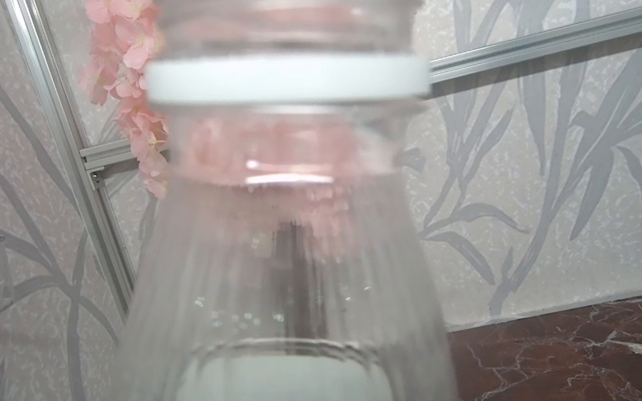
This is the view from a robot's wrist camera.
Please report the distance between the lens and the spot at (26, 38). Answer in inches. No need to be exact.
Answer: Roughly 20 in.
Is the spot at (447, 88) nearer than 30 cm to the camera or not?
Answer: No.
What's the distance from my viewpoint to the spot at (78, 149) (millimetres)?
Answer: Roughly 559 mm.
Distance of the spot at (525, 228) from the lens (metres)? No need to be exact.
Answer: Roughly 0.67 m.
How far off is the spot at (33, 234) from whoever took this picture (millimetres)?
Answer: Roughly 475 mm.
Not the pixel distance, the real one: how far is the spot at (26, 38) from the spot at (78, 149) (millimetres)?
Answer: Roughly 154 mm.
